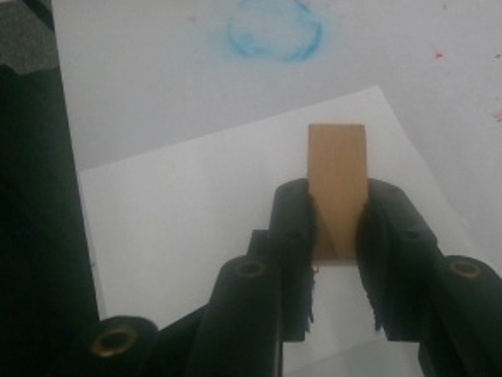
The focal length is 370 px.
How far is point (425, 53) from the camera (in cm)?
19.0
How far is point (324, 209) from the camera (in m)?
0.10
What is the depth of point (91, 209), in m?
0.15
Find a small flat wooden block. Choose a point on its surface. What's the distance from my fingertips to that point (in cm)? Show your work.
Where the fingertips would meet: at (335, 222), depth ~ 11.2 cm
Small flat wooden block: at (336, 163), depth ~ 9.7 cm
Ahead = object depth - fingertip depth = 9.7 - 11.2 = -1.5 cm
Right of the fingertips ~ -0.1 cm
Down from the fingertips ~ -1.6 cm
Total distance = sqrt(ahead**2 + right**2 + down**2) = sqrt((-1.5)**2 + (-0.1)**2 + (-1.6)**2) = 2.2 cm
